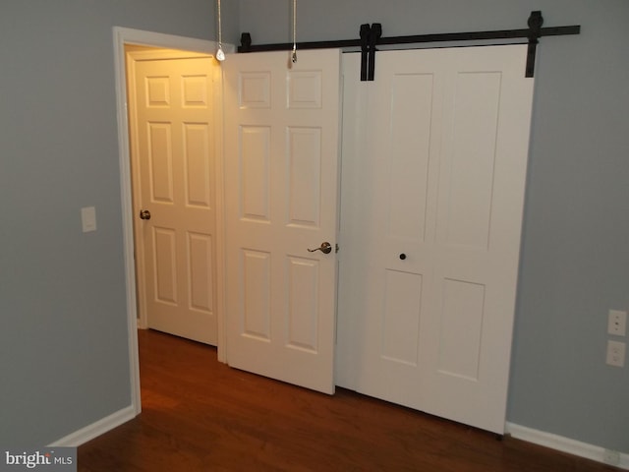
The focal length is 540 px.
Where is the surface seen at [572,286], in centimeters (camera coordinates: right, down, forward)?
(122, 24, 256)

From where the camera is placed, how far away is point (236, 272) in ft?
11.1

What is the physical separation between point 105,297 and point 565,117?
2.36 m

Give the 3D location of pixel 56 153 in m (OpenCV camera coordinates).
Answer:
(-1.14, -0.36, 2.41)

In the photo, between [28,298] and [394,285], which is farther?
[394,285]

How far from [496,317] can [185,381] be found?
6.23 ft

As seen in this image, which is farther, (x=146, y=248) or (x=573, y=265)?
(x=146, y=248)

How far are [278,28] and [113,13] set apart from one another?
0.95 m

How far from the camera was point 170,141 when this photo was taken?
12.2ft

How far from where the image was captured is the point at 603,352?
255 cm

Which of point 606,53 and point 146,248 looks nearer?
point 606,53

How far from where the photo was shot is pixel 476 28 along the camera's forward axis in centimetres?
259

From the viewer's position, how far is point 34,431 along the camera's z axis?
2.48m

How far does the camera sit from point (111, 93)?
2609mm

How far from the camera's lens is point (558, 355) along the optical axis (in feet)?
8.69

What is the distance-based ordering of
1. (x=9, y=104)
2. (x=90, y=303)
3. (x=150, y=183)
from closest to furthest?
(x=9, y=104), (x=90, y=303), (x=150, y=183)

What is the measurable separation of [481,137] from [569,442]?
1.57 meters

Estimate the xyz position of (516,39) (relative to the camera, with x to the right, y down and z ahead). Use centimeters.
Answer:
(94, -91, 252)

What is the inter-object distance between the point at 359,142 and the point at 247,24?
1.05 metres

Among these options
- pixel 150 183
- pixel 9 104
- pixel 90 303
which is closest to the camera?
pixel 9 104

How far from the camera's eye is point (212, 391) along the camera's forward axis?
3.24 metres

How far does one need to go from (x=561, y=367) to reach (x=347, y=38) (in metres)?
2.01

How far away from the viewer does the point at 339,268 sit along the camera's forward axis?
3125 mm
